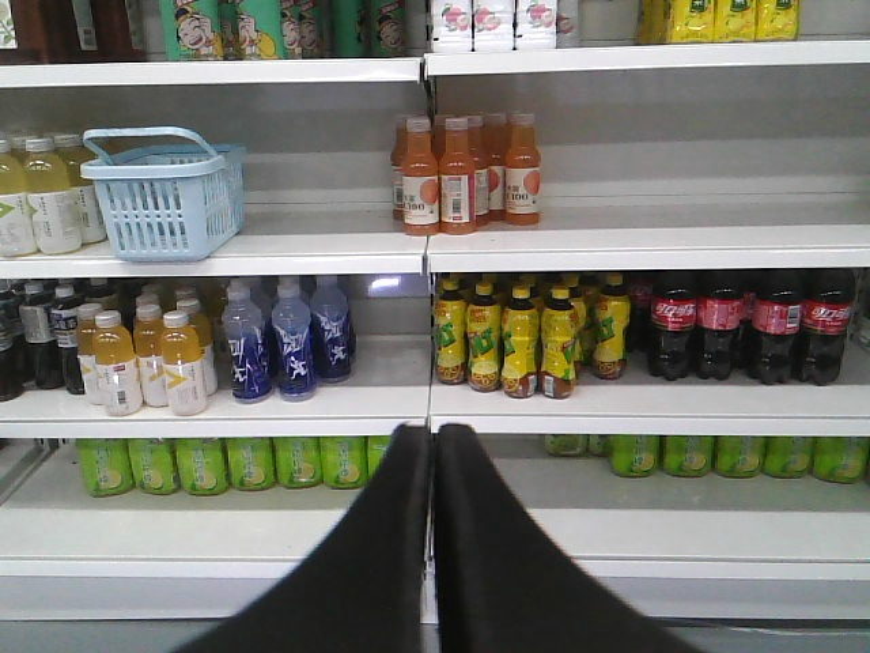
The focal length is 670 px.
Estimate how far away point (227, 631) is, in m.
0.061
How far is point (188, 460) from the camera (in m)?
1.374
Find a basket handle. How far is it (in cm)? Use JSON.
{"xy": [125, 132], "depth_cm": 99.9}
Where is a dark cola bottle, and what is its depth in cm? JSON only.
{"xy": [820, 346], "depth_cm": 121.6}
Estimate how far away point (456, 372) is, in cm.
128.2
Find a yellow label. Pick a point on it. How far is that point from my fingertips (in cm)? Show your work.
Where the fingertips would meet: at (432, 475), depth ~ 12.0 cm
Yellow label: at (771, 23), depth ~ 103.1 cm
Forward = object depth - fingertip depth = 103.1 - 12.0 = 91.1 cm
Right of the fingertips ~ 51.6 cm
Down from the fingertips ~ -46.3 cm
Straight-line distance = sqrt(forward**2 + right**2 + down**2) = sqrt(91.1**2 + 51.6**2 + (-46.3)**2) = 114.5 cm
